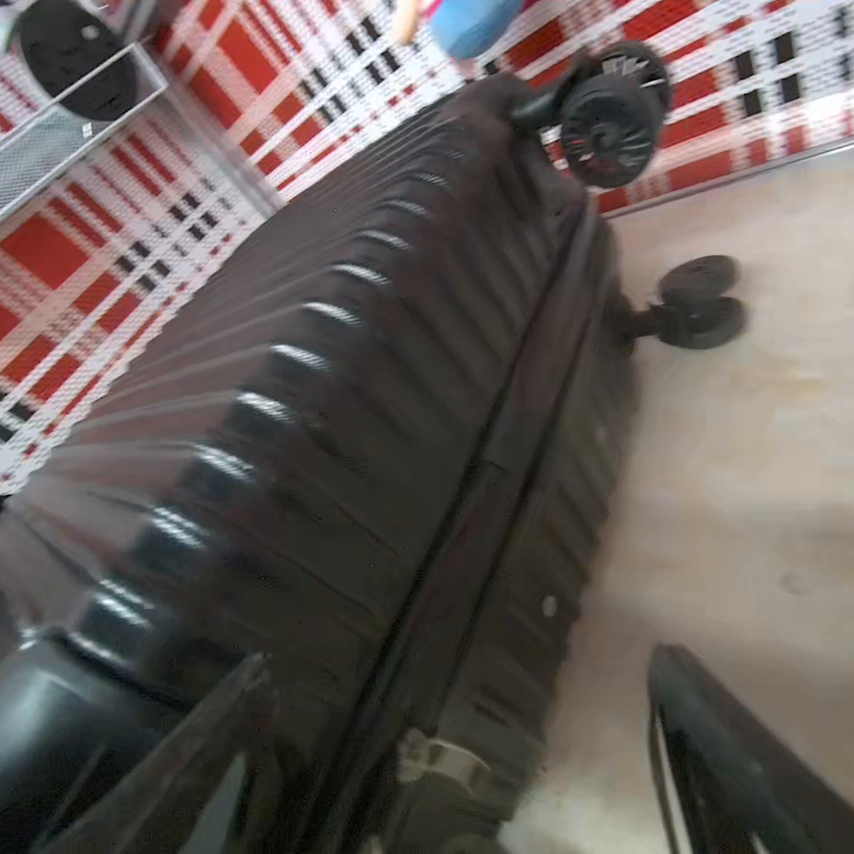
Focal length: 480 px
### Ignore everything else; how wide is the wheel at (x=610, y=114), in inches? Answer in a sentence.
A gripper closing on the wheel at (x=610, y=114) needs an opening of about 2.0 inches.

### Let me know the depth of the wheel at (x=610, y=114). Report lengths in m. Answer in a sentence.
From where the picture was taken, the wheel at (x=610, y=114) is about 0.247 metres away.

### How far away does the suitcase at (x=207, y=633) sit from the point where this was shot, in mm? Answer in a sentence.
From the lens, the suitcase at (x=207, y=633) is about 123 millimetres away.

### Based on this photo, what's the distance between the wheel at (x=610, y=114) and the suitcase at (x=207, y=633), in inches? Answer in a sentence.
The distance of the wheel at (x=610, y=114) from the suitcase at (x=207, y=633) is about 10.8 inches.

